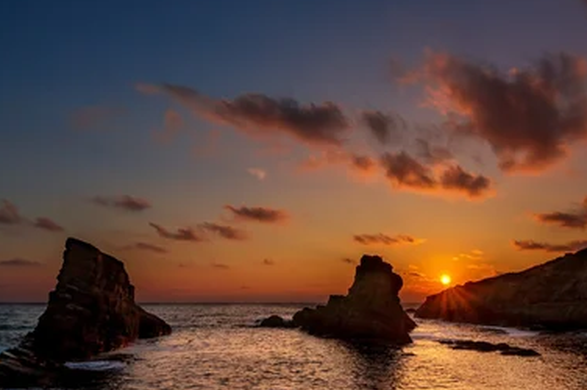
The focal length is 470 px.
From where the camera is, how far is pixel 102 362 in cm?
4309

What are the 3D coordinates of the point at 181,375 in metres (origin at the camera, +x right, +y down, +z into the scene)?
(-8.28, 13.74, 35.89)

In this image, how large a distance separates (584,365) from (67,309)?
4709 centimetres

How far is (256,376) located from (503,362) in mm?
22906

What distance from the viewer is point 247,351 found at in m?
53.0

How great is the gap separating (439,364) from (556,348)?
1998 centimetres

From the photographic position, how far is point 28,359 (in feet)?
120

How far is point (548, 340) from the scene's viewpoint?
6042 cm

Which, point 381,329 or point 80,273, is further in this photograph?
point 381,329

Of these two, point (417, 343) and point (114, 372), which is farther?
point (417, 343)

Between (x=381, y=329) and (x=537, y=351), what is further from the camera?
(x=381, y=329)

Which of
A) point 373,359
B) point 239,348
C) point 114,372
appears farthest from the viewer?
point 239,348

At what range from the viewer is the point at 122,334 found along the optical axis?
57416 millimetres

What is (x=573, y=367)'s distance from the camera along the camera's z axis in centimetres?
3592

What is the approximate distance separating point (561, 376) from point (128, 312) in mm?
50528

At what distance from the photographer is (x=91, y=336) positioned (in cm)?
4808

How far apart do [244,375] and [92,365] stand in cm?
1394

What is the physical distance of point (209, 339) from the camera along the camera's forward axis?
6995 centimetres

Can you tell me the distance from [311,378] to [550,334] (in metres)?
57.1

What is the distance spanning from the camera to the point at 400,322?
2660 inches

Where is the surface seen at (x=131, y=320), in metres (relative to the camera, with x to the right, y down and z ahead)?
(-20.68, 16.62, 63.18)

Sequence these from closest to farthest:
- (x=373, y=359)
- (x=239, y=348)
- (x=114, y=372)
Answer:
(x=114, y=372), (x=373, y=359), (x=239, y=348)

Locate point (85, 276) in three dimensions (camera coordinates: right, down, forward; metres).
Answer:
(-20.46, 8.40, 49.32)
